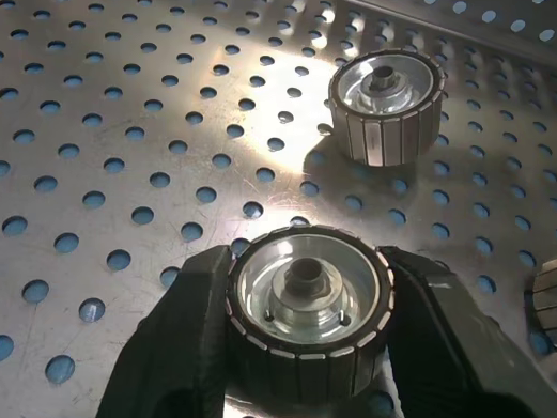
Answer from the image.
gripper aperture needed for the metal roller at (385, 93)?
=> ~3.4 cm
